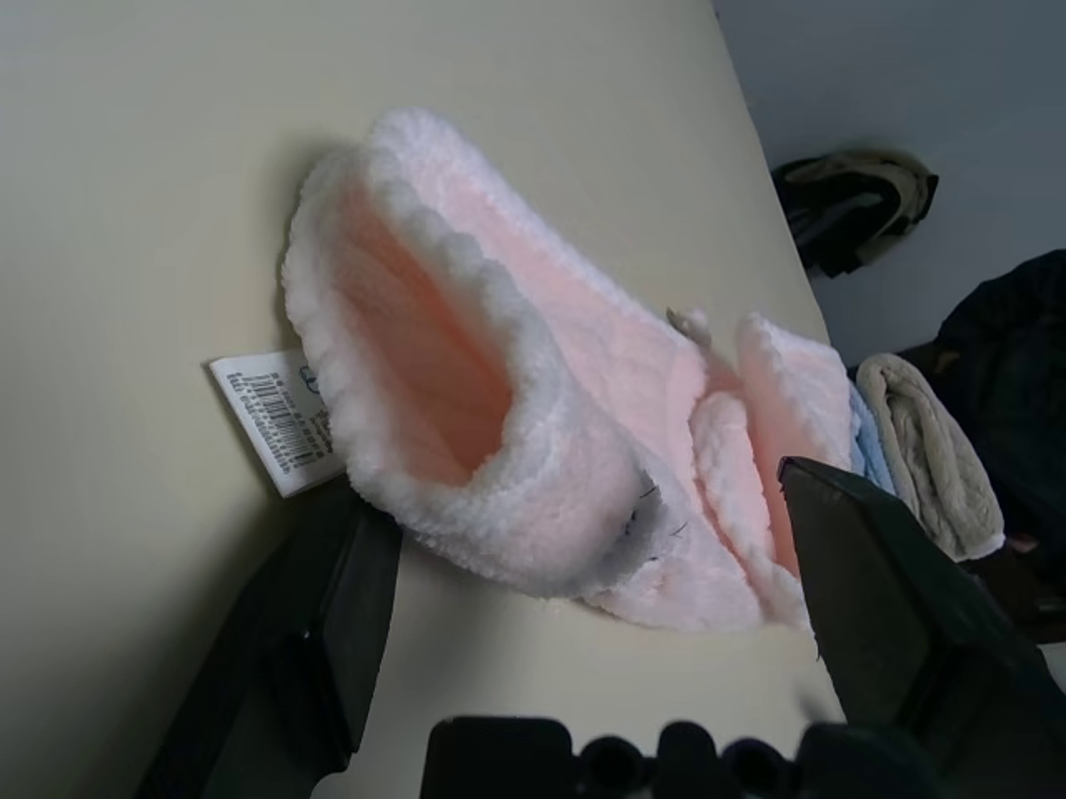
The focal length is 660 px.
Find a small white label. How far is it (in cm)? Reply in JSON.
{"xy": [272, 390], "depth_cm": 11.3}
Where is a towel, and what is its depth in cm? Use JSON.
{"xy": [938, 473], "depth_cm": 49.8}
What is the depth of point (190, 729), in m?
0.063
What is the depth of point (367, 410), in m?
0.103
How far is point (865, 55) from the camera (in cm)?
178.0
